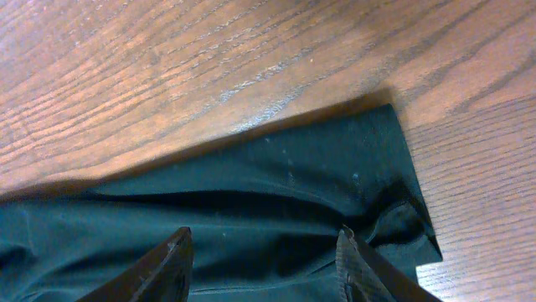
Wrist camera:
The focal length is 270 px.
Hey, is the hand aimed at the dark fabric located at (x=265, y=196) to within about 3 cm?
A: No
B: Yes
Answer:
A
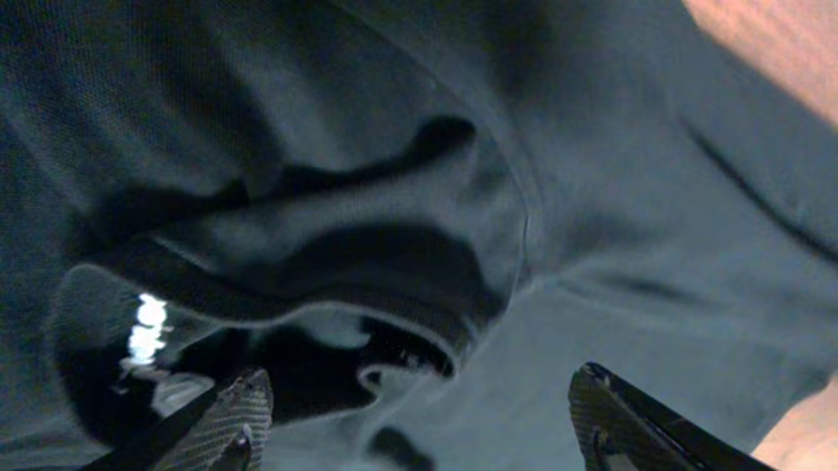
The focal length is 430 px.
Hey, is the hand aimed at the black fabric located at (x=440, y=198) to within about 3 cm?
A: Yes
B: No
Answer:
A
